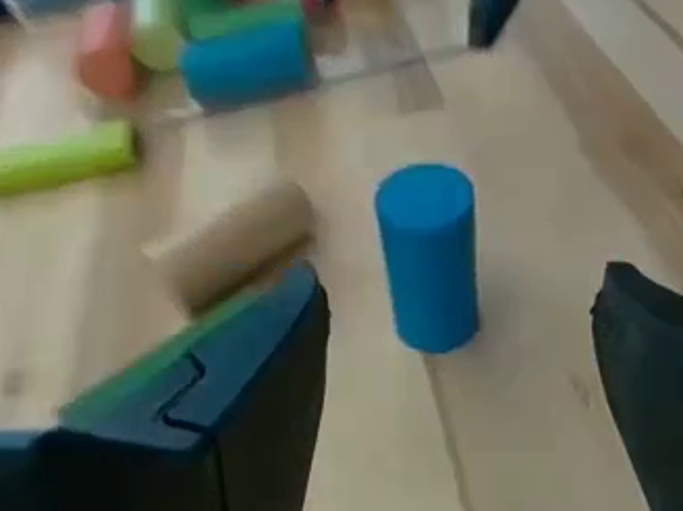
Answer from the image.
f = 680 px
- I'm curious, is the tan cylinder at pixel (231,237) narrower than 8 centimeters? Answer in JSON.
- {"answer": true}
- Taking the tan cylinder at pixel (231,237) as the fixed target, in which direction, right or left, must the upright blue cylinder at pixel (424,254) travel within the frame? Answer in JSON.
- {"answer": "left"}
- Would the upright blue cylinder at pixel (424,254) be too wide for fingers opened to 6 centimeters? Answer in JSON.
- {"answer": false}
